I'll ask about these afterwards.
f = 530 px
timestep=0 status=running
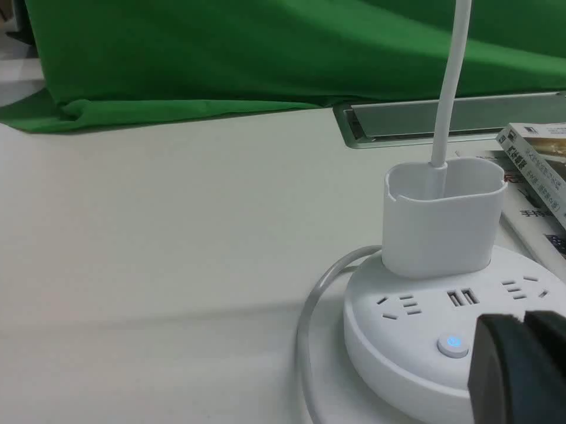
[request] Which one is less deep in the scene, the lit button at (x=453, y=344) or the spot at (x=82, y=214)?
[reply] lit button at (x=453, y=344)
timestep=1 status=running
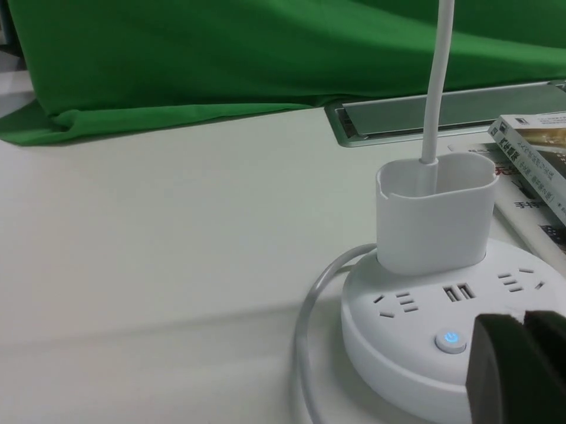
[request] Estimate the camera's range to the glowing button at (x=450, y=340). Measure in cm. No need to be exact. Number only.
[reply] 27
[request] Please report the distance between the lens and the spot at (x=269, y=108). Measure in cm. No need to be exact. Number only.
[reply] 63
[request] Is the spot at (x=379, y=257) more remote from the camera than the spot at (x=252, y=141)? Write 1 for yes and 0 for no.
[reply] 0
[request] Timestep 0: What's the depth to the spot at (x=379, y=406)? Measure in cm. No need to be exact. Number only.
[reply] 28
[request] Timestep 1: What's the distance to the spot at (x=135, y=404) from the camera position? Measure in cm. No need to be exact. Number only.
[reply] 31
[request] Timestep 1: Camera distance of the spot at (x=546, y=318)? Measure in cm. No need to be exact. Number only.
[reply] 11
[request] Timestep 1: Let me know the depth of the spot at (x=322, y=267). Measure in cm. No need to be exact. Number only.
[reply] 39
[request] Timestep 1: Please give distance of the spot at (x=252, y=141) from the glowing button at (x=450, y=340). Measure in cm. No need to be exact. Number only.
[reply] 35
